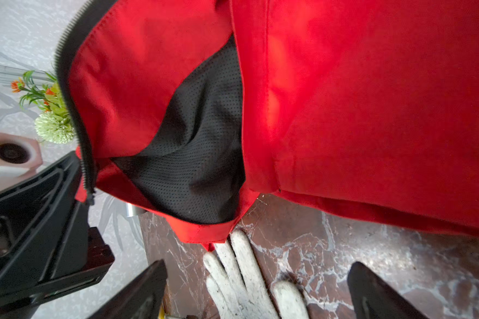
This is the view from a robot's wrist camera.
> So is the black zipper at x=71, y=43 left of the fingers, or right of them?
left
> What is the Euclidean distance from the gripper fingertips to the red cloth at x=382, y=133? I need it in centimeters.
10 cm
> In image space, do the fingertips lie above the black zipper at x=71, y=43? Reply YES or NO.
NO
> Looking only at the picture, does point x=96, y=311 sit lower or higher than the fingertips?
lower
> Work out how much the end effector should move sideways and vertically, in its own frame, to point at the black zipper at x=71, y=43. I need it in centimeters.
left: 10 cm, up: 10 cm
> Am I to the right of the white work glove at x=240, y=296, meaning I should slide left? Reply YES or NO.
YES
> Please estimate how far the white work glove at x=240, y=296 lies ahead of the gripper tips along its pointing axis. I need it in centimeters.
7 cm
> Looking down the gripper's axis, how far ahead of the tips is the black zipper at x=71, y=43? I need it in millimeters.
58 mm
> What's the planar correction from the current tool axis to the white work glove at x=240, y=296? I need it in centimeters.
left: 2 cm, down: 14 cm
